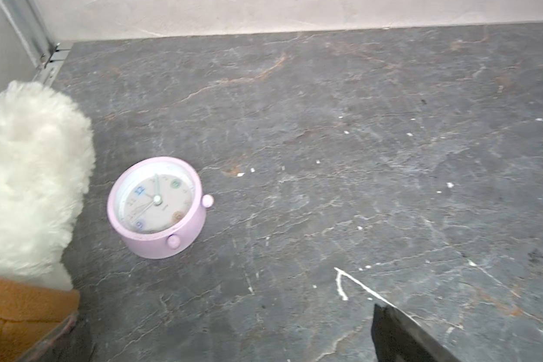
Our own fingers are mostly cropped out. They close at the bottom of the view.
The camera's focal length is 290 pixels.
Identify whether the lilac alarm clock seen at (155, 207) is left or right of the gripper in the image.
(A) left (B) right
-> (A) left
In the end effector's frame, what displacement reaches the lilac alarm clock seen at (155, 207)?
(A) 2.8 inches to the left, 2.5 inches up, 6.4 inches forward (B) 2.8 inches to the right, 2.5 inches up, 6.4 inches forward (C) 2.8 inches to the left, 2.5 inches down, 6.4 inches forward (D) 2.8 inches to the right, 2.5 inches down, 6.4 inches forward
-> (C) 2.8 inches to the left, 2.5 inches down, 6.4 inches forward
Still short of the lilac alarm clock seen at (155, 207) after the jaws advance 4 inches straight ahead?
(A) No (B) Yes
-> (B) Yes
